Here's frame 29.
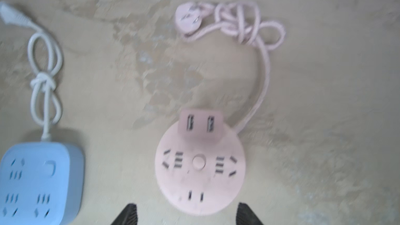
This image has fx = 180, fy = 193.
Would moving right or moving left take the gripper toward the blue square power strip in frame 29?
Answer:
Left.
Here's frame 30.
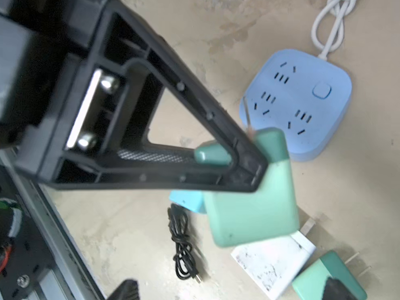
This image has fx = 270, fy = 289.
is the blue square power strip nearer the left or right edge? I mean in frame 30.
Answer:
Right.
